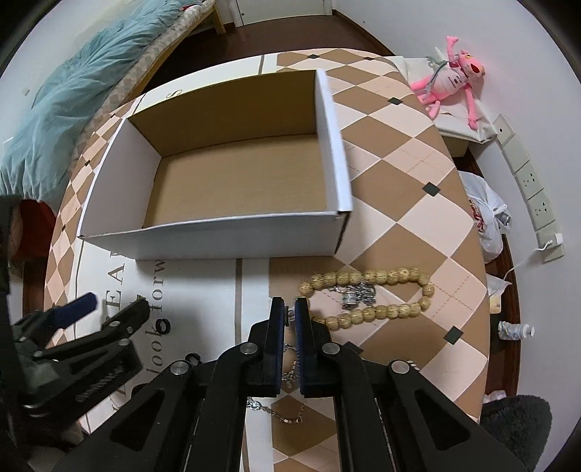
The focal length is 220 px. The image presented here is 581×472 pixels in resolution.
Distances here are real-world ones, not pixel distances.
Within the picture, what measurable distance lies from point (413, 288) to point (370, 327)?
4.2 cm

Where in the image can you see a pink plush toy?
(450, 78)

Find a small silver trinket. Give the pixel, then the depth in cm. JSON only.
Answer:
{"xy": [350, 300], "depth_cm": 14.1}

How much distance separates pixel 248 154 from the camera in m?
0.187

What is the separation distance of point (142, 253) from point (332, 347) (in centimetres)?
15.3

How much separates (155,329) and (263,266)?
10.8cm

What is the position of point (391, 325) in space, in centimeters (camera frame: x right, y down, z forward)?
(7.1, 5.4, 13.5)

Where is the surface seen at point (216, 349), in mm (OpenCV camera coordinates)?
(-52, 74, 144)

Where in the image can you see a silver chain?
(289,376)

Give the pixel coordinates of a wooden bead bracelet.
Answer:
(381, 278)

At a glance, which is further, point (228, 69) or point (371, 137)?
point (228, 69)

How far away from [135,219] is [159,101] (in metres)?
0.227

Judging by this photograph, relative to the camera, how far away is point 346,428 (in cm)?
4.1

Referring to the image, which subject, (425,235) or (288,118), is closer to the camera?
(425,235)

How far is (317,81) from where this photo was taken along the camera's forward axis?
4.73 inches

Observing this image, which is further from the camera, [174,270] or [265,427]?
[174,270]

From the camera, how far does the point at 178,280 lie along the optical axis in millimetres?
163

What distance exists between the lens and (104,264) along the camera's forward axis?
0.179m

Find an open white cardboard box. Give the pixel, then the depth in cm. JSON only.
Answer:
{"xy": [232, 240], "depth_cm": 12.2}

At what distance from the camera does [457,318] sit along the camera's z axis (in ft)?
0.418

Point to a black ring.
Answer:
[162, 327]

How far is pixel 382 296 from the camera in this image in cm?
14.1

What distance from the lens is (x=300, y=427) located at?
0.396ft
